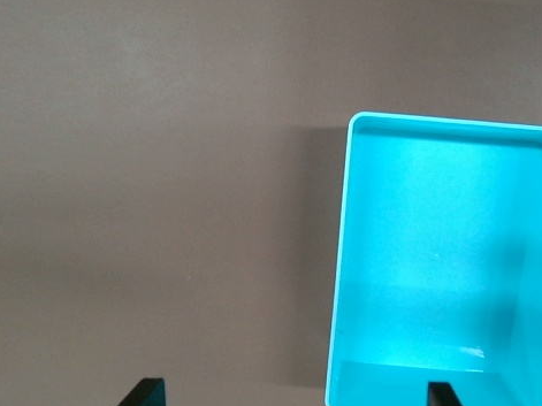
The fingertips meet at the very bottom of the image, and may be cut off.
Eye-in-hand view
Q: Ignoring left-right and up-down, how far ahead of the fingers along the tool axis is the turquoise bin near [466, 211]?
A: 37.5cm
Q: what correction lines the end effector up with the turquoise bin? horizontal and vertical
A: 17.9cm right; 3.6cm up
